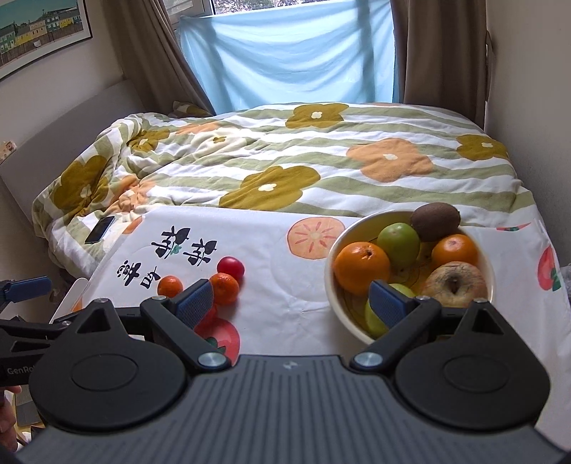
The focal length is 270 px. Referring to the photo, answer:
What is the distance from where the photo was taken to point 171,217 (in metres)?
0.46

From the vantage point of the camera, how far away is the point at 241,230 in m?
0.41

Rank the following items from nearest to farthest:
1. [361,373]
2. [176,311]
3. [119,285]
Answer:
[361,373] < [176,311] < [119,285]

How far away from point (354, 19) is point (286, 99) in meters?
0.66

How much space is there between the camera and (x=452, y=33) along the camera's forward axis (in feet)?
2.92

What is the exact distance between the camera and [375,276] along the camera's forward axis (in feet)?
0.83

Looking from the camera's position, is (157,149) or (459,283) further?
(157,149)

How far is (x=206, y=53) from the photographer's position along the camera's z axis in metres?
1.41

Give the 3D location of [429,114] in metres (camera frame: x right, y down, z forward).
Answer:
(0.635, -0.479, 1.013)

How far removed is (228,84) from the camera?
1.54 m

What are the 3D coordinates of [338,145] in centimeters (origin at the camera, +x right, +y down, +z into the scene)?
(18.1, -26.9, 92.2)

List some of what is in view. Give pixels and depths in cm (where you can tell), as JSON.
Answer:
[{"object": "wall", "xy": [535, 71]}, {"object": "green apple", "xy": [399, 245], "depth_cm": 27.7}, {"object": "kiwi", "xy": [434, 217], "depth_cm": 28.2}, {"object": "brownish apple", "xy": [454, 284], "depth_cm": 20.7}, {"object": "cream bowl", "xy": [334, 286], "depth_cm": 27.1}]

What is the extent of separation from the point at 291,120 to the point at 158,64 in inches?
42.46

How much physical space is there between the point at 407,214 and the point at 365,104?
1008 millimetres

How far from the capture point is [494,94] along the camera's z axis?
912 millimetres

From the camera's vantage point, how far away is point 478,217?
1.831ft

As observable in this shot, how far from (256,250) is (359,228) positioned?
144 millimetres

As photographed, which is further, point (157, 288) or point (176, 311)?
point (157, 288)
